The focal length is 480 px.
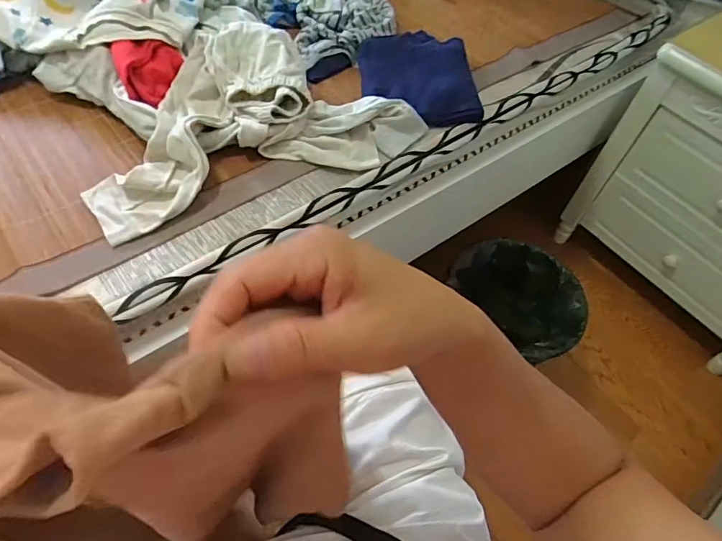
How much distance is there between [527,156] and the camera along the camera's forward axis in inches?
32.39

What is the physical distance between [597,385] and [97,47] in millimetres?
1038

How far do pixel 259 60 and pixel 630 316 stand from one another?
3.057ft

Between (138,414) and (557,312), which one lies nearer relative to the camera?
(138,414)

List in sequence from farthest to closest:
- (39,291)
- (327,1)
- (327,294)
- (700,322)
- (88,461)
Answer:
(700,322) → (327,1) → (39,291) → (327,294) → (88,461)

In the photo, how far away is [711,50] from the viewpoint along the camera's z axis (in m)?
1.09

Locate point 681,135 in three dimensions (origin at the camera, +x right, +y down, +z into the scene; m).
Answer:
(0.591, -0.249, 0.879)

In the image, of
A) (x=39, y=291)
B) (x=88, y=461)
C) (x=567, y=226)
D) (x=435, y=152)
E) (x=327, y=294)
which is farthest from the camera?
(x=567, y=226)

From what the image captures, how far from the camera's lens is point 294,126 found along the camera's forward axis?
2.110ft

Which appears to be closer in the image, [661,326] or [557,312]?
[557,312]

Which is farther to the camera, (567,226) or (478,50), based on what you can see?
(567,226)

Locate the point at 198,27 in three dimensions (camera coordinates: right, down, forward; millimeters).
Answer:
(-244, -364, 714)

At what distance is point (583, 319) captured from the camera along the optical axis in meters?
0.81

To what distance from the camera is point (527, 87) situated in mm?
751

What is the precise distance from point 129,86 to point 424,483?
601 millimetres

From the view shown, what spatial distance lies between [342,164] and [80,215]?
326 mm

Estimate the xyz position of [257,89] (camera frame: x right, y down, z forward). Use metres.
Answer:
(-0.138, -0.240, 0.632)

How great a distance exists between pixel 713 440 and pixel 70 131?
1.29 metres

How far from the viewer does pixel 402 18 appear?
35.80 inches

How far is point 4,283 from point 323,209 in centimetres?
35.6

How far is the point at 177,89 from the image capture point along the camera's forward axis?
675 millimetres

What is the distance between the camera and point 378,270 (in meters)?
0.21

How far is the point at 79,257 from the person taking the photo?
0.53 m
